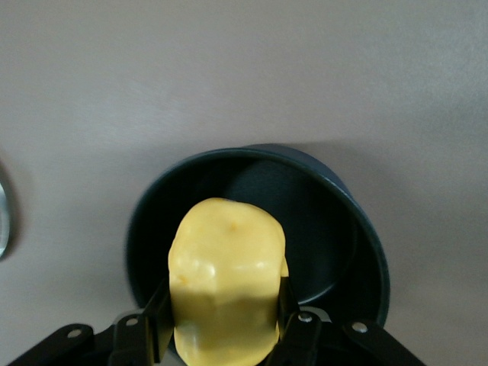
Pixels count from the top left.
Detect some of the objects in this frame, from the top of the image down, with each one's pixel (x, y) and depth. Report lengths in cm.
silver metal object: [4, 214], 33.9 cm
black pot: [336, 261], 24.7 cm

